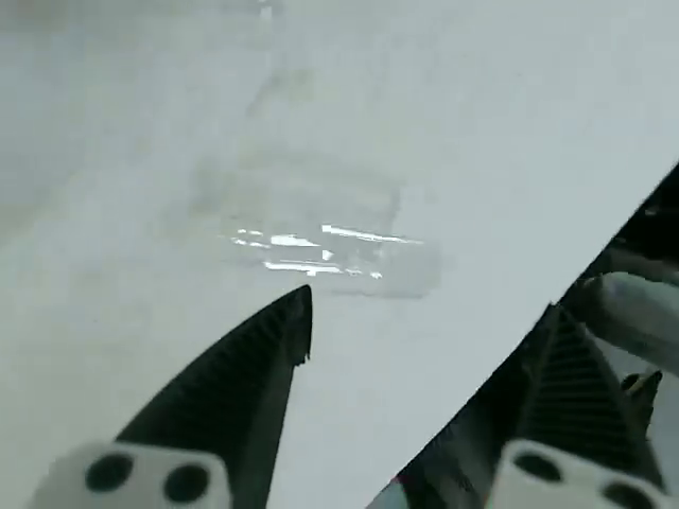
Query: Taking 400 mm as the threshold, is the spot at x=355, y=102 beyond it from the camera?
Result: no
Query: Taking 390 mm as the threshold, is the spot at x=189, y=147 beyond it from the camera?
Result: no
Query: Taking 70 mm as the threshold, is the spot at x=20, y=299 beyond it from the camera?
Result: yes
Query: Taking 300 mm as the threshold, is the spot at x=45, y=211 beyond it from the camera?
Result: no
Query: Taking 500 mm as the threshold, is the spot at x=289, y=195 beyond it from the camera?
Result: no
